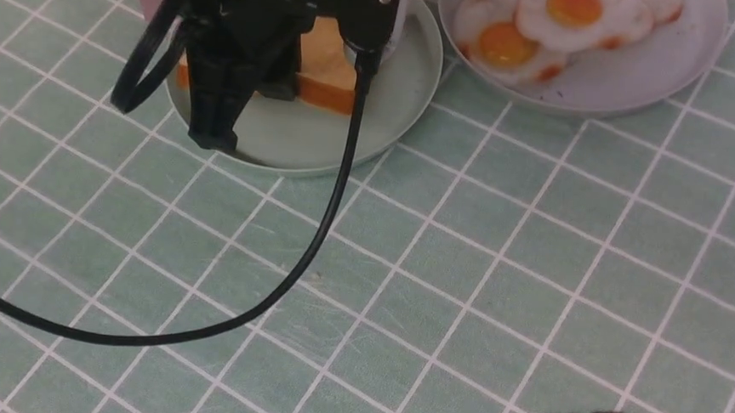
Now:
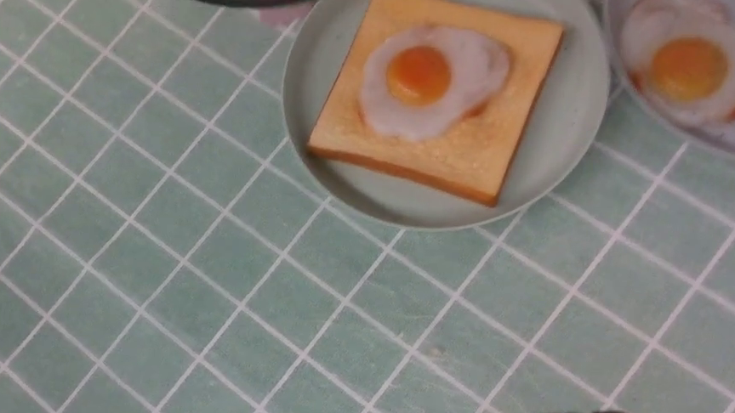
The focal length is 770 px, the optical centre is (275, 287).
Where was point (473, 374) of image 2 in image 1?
[348, 293]
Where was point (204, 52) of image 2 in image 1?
[93, 46]
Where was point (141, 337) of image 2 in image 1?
[34, 285]
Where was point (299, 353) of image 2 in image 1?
[188, 289]
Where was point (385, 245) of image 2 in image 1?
[264, 193]
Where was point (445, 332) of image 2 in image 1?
[321, 261]
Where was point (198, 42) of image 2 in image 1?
[87, 38]
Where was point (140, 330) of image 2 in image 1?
[33, 278]
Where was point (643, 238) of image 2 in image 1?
[483, 175]
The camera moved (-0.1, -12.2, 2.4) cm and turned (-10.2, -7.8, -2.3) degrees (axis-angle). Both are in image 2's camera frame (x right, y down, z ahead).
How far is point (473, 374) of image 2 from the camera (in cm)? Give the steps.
Same point in image 1: (348, 293)
Lens distortion: small
Corrected for the turn = (348, 293) rotated by (10.2, 7.8, 2.3) degrees = (460, 158)
Shift in y = 158 - 374 = -216 px
Pixels from centre = 158 - 287 = -129 px
Depth = (focal length * move down - pixels from centre * move ahead) / shift = (770 * (-12.2) - (-129) * 2.4) / (-216) = (-9394 - (-309.6)) / (-216) = -9084.4 / (-216) = 42.1 cm
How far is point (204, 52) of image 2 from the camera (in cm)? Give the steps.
Same point in image 1: (93, 46)
Lens distortion: small
Corrected for the turn = (93, 46) rotated by (10.2, 7.8, 2.3) degrees = (205, -113)
Shift in y = -113 - 52 = -165 px
Pixels from centre = -113 - 287 = -400 px
Depth = (focal length * move down - pixels from centre * move ahead) / shift = (770 * (-12.2) - (-400) * 2.4) / (-165) = (-9394 - (-960)) / (-165) = -8434 / (-165) = 51.1 cm
